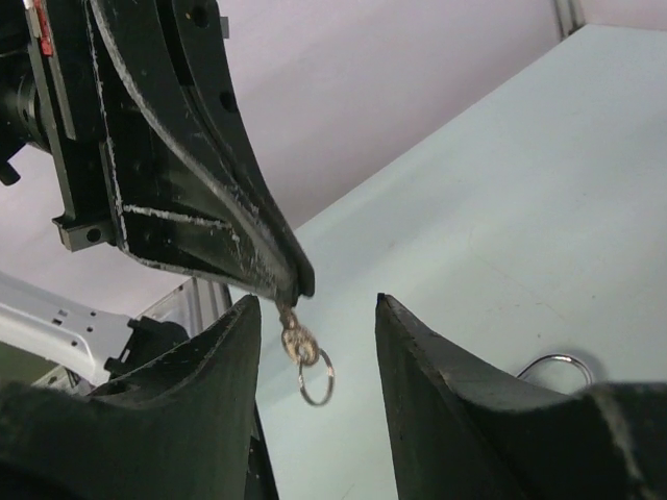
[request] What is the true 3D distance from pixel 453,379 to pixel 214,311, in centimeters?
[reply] about 63.2 centimeters
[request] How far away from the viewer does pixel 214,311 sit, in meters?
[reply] about 0.674 meters
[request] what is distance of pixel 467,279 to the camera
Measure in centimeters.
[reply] about 48.5 centimeters
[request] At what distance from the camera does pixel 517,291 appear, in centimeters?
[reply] about 44.6 centimeters
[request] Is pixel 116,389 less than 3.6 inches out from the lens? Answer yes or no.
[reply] yes
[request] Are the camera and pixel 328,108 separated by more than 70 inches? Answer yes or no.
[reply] no
